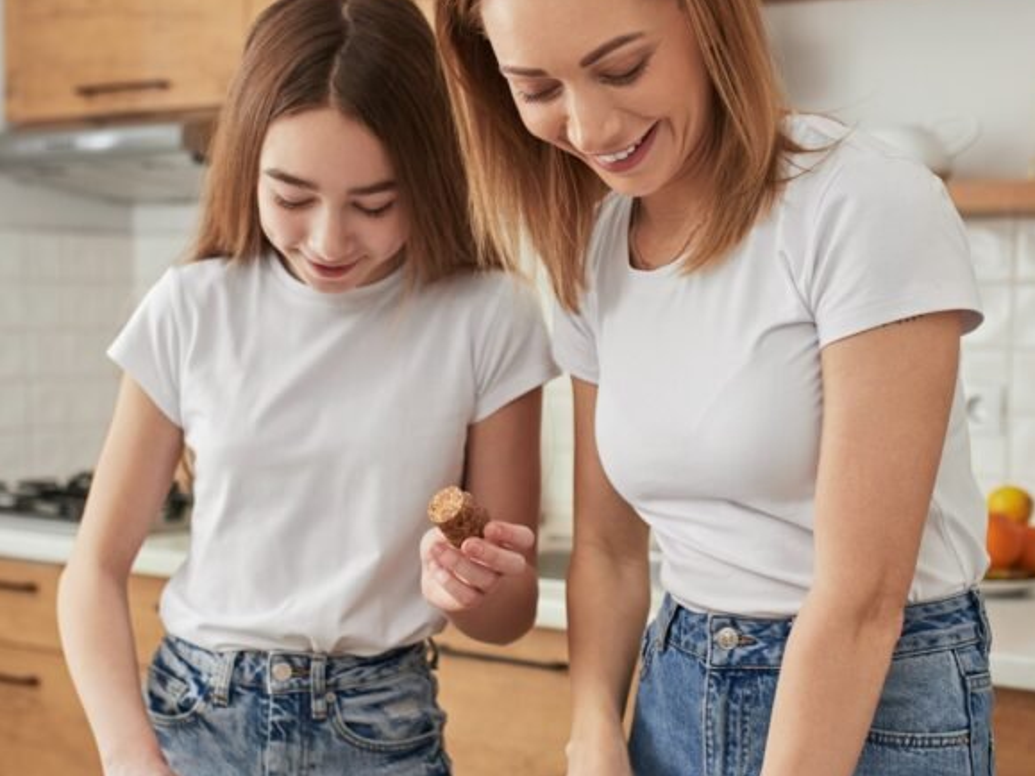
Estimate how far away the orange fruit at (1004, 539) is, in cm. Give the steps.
Edges: (1002, 513), (1002, 573)
True span ~ 8.2 cm
Span in pixels = 573 - 513 = 60 px
Focal length ~ 1700 px
Depth = focal length * true span / span in pixels = 1700 * 8.2 / 60 = 232.3 cm
